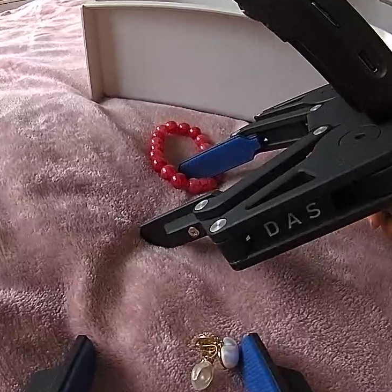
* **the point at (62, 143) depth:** 20.8 cm
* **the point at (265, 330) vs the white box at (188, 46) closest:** the point at (265, 330)
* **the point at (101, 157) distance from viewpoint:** 20.2 cm
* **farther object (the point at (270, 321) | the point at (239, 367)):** the point at (270, 321)
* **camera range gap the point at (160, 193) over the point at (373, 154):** 9.0 cm
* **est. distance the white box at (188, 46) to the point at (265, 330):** 22.0 cm
